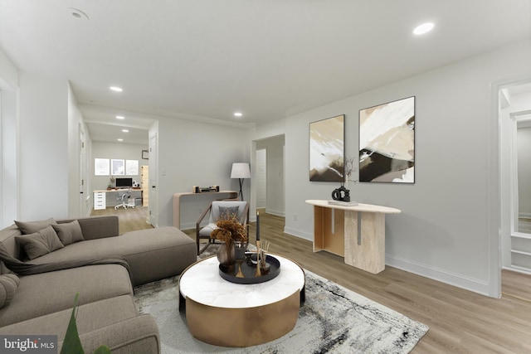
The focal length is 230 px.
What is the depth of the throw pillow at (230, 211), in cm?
396.6
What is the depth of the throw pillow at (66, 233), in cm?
258.7
